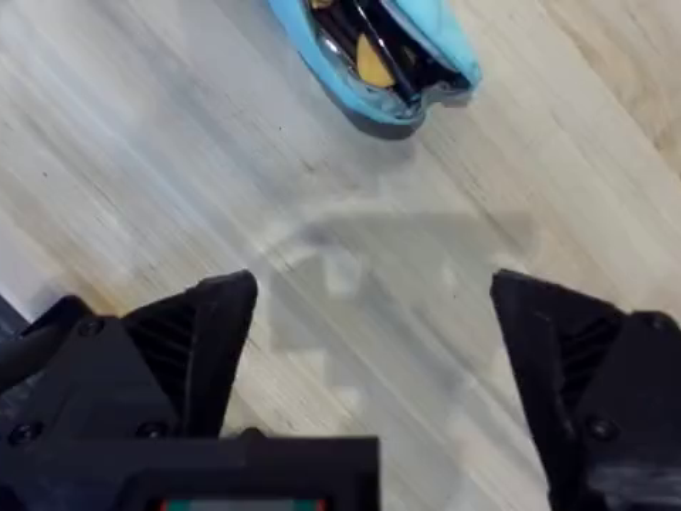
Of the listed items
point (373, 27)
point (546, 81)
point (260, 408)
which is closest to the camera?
point (373, 27)

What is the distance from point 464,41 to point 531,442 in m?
0.316

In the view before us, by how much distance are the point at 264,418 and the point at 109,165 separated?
0.746 ft

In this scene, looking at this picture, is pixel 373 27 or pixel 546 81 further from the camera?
pixel 546 81

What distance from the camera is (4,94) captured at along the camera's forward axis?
391 millimetres

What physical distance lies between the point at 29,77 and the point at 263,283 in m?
0.226

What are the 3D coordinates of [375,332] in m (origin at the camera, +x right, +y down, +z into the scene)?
(0.028, 0.061, 0.410)

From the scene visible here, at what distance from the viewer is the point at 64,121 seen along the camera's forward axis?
393 mm

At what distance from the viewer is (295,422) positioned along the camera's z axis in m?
0.421

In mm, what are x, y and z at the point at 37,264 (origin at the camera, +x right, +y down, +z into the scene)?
(-228, 7, 406)

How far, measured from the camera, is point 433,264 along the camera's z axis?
40.3cm

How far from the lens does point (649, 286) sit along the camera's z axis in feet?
1.323

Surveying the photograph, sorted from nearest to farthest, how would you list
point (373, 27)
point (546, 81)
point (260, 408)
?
1. point (373, 27)
2. point (546, 81)
3. point (260, 408)

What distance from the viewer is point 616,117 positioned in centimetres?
38.7

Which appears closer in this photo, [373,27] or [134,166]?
[373,27]

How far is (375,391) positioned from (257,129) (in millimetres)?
223

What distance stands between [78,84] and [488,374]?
0.382m

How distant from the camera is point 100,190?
39.9cm

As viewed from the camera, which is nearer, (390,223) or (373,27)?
(373,27)

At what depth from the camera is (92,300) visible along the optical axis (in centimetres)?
40.9

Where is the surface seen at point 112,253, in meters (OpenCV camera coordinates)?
(-0.172, -0.002, 0.405)

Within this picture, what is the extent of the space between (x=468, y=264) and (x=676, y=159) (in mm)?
182

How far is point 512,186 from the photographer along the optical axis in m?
0.395
